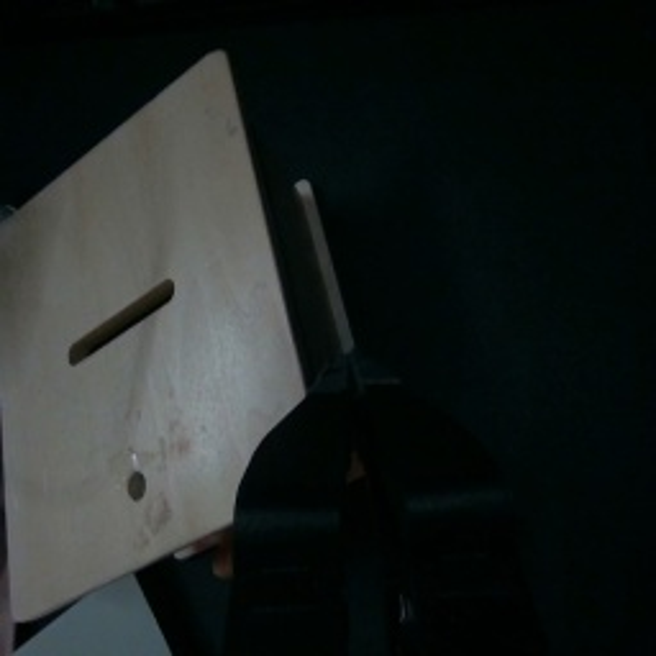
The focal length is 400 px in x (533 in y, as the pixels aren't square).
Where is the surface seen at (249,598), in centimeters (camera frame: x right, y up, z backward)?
(-1.4, -3.5, -6.9)

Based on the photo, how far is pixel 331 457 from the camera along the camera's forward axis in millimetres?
85

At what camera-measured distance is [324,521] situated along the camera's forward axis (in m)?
0.071

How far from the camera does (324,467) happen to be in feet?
0.267

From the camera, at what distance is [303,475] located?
0.259ft

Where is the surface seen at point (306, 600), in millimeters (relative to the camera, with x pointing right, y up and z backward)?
(-4, -36, -69)

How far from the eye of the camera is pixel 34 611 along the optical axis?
146 millimetres

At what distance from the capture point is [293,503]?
0.240 feet

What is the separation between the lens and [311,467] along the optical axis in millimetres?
81

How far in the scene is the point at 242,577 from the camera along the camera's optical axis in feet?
0.234

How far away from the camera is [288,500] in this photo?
73 mm
